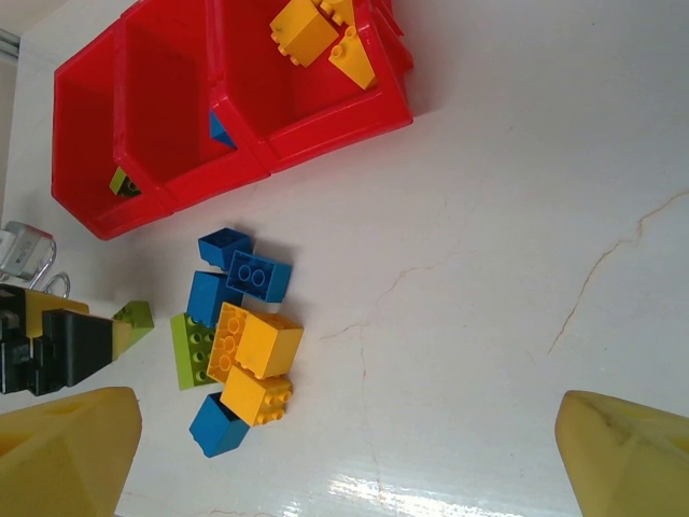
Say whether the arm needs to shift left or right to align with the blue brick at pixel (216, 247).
left
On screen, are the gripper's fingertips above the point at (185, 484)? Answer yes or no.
yes
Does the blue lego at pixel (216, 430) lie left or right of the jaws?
left
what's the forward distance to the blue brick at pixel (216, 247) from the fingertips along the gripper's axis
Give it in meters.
0.245
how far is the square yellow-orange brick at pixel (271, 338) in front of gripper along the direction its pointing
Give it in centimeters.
18.0
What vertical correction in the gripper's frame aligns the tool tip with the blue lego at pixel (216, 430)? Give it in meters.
0.195 down
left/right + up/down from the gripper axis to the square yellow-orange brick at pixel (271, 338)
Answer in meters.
0.055 to the left / 0.118 down
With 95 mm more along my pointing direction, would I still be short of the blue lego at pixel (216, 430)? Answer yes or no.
yes
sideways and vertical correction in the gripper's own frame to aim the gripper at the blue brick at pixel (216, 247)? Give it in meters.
0.107 to the left / 0.076 down
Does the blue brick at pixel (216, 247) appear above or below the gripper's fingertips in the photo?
above
